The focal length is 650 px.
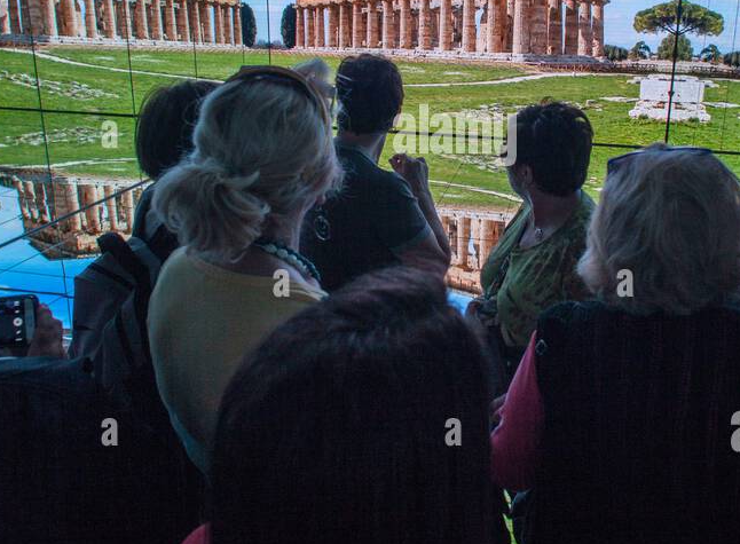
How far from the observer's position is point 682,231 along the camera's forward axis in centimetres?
81

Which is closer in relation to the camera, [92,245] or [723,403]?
[723,403]

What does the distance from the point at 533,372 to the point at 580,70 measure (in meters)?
3.79

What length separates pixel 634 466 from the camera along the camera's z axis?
81 cm

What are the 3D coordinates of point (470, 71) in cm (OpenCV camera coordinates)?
(101, -201, 621)

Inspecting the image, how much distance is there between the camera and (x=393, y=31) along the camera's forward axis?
5.35 m

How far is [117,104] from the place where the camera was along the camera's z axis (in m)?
15.1

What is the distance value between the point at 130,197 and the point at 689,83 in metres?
6.93

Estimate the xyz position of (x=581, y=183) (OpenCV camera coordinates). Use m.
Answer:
(0.43, -0.18, 1.27)

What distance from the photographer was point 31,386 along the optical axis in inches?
30.0

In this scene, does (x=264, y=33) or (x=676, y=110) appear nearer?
(x=676, y=110)

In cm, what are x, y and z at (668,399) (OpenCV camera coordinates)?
(37, 15, 78)

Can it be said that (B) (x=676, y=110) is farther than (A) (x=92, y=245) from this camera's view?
No

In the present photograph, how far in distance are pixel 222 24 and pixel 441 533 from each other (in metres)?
6.64

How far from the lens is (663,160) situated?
861mm

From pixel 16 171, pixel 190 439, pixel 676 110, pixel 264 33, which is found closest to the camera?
pixel 190 439

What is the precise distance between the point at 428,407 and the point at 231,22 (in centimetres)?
685

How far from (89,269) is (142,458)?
0.46 meters

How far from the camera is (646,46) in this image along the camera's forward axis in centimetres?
397

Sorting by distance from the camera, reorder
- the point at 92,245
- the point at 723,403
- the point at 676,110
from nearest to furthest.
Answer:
the point at 723,403
the point at 676,110
the point at 92,245

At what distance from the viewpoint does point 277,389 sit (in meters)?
0.57

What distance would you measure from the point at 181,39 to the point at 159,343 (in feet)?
20.8

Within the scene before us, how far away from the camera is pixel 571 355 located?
0.81m
